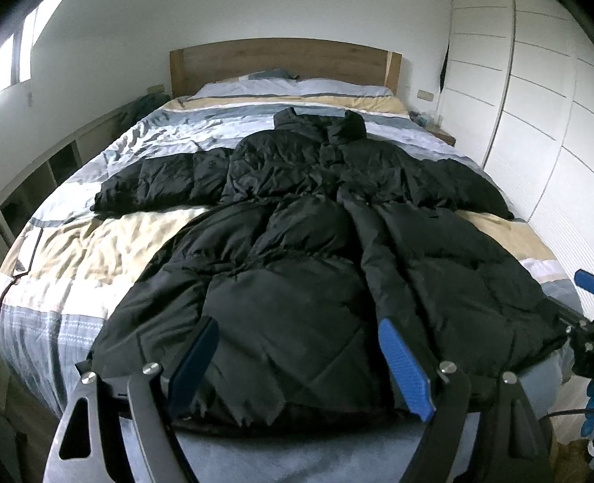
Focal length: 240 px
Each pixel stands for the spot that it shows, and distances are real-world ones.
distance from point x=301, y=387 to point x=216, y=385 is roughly 67 millimeters
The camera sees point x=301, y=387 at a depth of 156 millimeters.
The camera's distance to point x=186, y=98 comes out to 1369 millimeters.
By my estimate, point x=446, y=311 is 211 millimeters from the camera.
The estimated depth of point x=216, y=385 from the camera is 156 millimeters.
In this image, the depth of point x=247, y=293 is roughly 224 millimeters.
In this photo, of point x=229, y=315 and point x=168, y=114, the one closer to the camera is point x=229, y=315.
